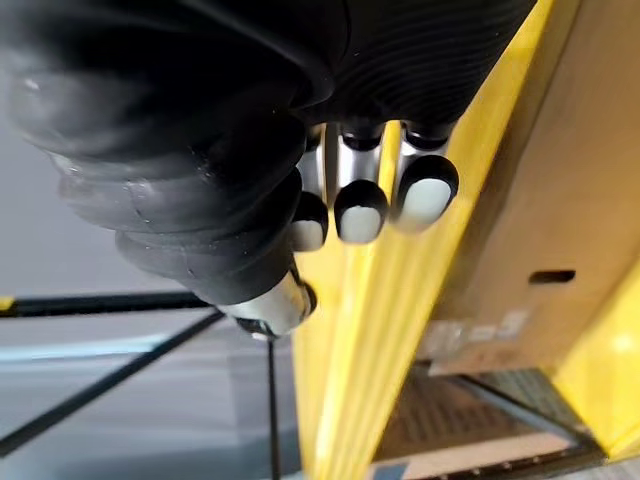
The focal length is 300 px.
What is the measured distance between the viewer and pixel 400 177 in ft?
0.353

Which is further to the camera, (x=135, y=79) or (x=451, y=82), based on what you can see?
(x=451, y=82)

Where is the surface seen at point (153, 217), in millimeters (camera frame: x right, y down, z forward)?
(-32, -7, 60)

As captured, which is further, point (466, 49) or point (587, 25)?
point (587, 25)

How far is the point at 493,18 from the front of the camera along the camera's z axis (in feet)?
0.210

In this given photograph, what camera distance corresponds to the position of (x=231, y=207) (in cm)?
6.4

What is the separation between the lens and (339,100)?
0.081 meters

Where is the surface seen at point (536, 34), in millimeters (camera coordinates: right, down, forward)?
(110, -107, 146)

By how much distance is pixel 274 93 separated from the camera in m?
0.056

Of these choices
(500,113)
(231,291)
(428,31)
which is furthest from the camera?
(500,113)

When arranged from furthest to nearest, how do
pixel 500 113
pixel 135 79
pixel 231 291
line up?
pixel 500 113 → pixel 231 291 → pixel 135 79

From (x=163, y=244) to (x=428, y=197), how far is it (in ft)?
0.275

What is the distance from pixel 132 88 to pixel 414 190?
3.37 inches

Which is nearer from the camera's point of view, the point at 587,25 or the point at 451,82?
the point at 451,82

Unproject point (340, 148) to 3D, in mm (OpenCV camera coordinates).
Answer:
(10, -38, 109)

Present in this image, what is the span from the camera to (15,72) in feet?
0.137

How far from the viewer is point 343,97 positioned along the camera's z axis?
8.1 centimetres

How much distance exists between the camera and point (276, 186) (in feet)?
0.247

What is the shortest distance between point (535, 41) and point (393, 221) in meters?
0.123

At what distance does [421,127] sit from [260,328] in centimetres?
9.3

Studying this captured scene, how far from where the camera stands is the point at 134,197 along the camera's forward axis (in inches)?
2.24

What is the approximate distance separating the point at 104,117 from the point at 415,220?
0.326ft
